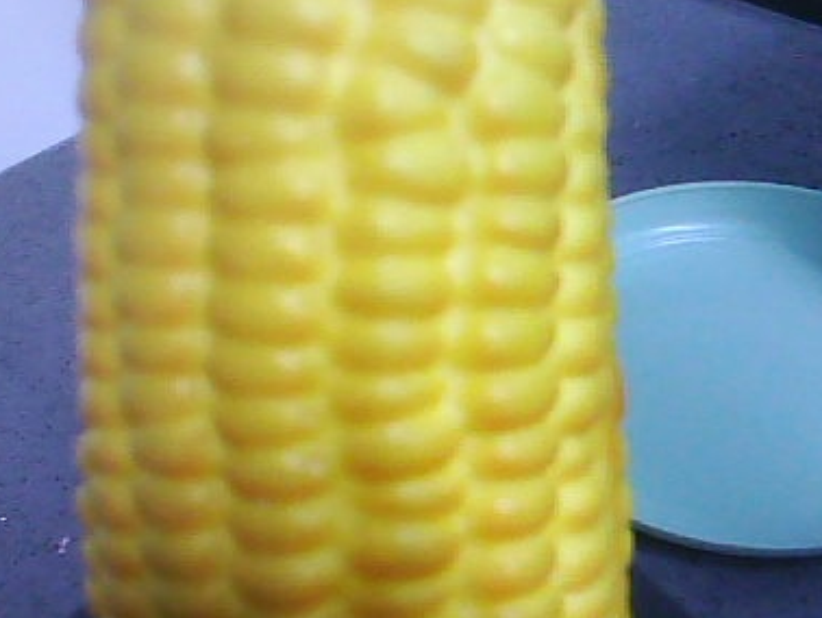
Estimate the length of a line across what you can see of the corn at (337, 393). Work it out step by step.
Physical size: about 4.2 cm
Edges: (83, 393), (620, 393)
Apparent size = 620 - 83 = 537 px
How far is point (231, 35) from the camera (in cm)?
7.2
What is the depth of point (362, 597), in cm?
7.7
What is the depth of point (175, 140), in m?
0.075
